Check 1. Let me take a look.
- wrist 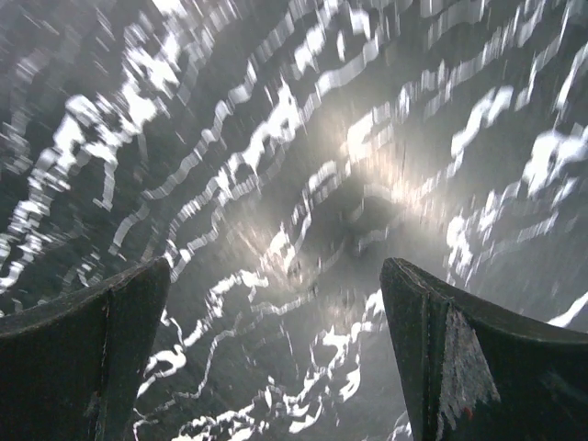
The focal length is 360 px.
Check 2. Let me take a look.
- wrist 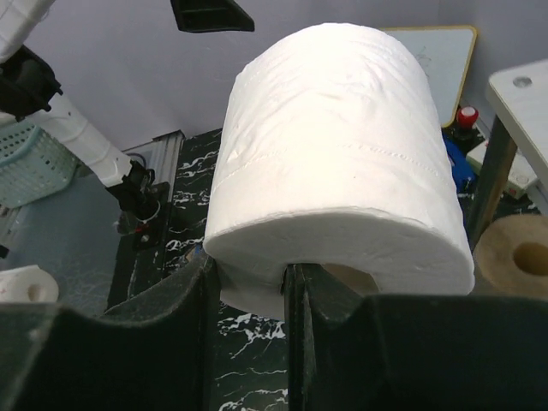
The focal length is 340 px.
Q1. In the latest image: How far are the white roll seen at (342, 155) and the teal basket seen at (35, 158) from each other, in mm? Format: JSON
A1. {"result_mm": 1073}

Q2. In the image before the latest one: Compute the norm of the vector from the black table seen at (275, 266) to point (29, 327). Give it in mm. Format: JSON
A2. {"result_mm": 213}

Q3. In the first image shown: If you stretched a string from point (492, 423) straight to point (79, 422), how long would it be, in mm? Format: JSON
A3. {"result_mm": 92}

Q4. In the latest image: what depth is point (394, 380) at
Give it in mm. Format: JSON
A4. {"result_mm": 32}

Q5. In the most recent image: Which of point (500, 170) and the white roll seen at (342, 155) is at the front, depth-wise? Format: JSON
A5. {"result": "white roll seen at (342, 155)"}

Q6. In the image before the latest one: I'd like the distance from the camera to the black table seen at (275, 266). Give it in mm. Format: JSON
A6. {"result_mm": 283}

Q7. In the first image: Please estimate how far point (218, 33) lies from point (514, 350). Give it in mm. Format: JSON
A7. {"result_mm": 280}

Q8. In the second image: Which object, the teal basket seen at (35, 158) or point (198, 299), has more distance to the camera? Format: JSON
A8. {"result": "teal basket seen at (35, 158)"}

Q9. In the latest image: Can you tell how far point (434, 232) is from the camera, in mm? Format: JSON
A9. {"result_mm": 95}

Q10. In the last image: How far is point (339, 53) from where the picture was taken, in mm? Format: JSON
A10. {"result_mm": 130}

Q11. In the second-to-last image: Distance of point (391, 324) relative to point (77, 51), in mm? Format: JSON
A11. {"result_mm": 313}

